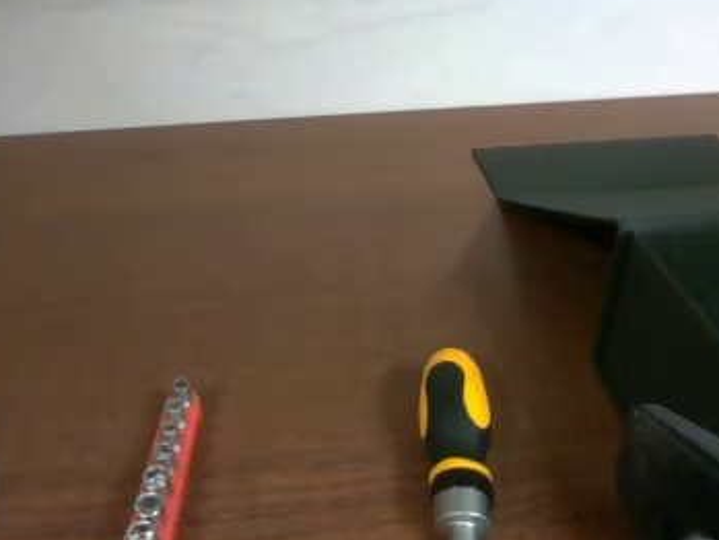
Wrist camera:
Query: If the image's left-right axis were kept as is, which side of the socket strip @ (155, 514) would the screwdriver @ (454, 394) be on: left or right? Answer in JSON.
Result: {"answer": "right"}
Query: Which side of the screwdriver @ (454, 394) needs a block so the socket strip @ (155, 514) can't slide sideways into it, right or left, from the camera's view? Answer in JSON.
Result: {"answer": "left"}
